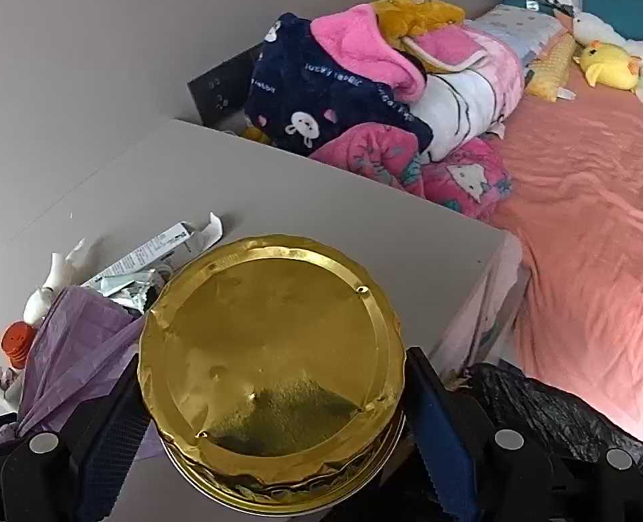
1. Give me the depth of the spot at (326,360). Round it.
about 4 in
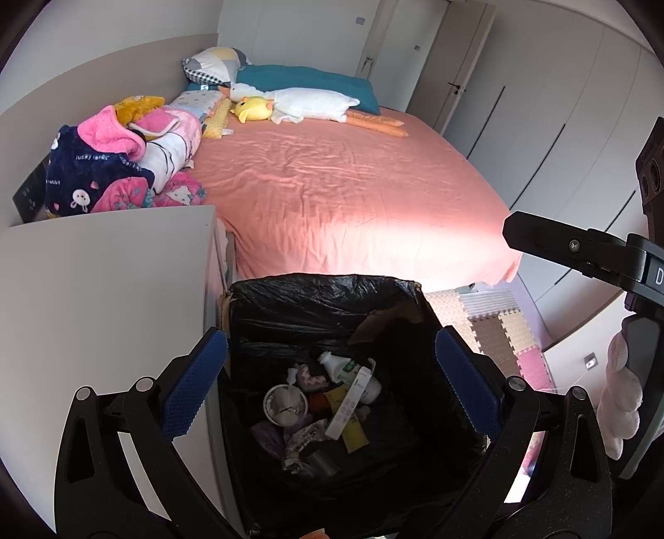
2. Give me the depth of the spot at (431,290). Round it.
about 49 in
